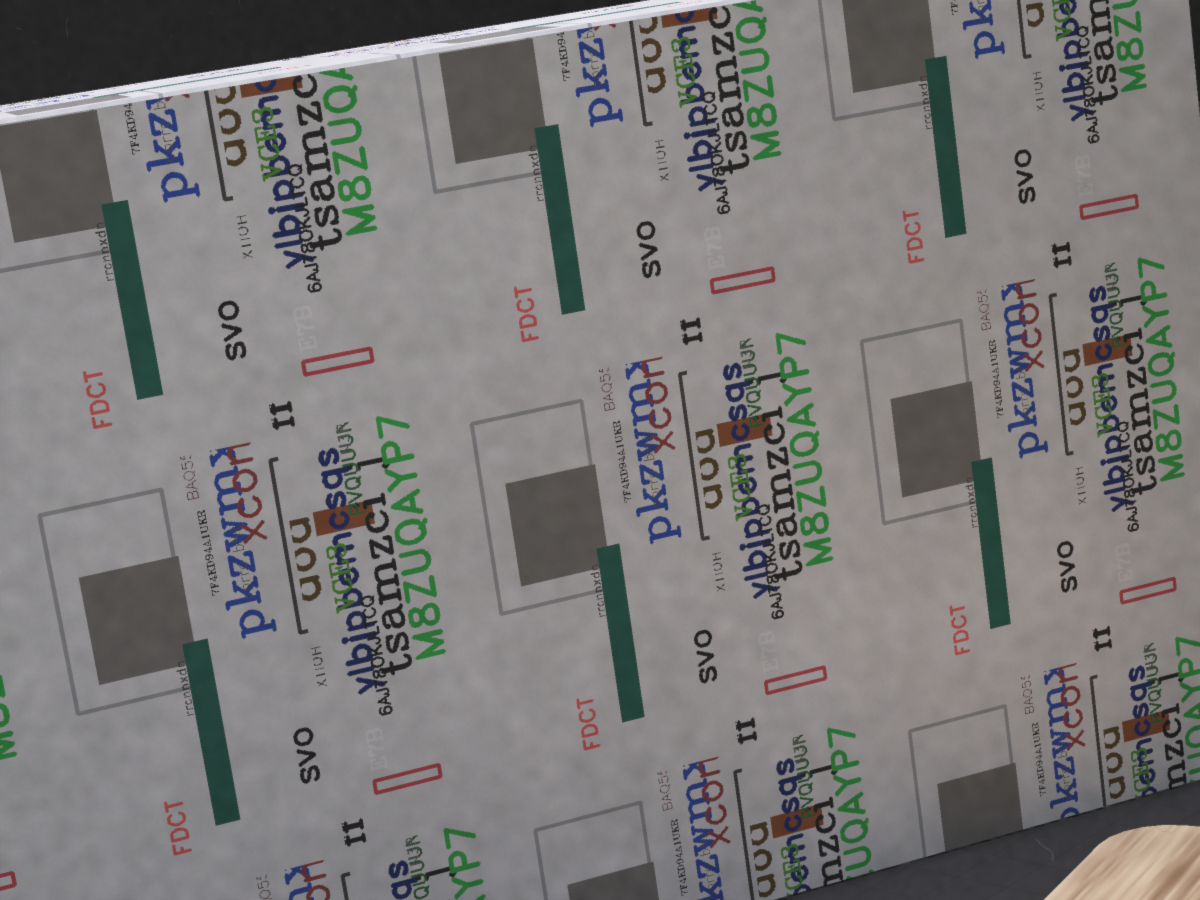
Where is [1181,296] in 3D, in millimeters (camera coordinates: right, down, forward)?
(125, -33, 557)

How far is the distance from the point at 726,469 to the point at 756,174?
60mm

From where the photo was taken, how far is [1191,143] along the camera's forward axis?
1.813ft

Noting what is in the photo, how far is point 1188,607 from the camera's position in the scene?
570 millimetres

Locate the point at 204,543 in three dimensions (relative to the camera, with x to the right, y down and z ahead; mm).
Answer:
(-75, 18, 493)

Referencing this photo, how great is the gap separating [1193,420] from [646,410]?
127mm

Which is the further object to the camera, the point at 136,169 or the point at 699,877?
the point at 699,877

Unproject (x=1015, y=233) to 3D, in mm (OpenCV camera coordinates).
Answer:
(86, -45, 541)

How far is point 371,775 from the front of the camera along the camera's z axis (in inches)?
20.12

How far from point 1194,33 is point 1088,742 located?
0.54 m

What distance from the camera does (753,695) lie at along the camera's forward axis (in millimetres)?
537

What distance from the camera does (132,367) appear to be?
19.00 inches

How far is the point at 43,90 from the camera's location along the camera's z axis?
67.1cm

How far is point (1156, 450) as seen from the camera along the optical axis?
561mm

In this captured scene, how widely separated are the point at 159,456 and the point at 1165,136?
0.729ft

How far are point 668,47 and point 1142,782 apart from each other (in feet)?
0.64

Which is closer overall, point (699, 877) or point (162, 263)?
point (162, 263)

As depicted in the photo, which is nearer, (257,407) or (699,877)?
(257,407)

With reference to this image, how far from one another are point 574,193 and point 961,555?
116 mm

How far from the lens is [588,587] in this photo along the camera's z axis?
0.52 metres

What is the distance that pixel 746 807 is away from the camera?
0.54m
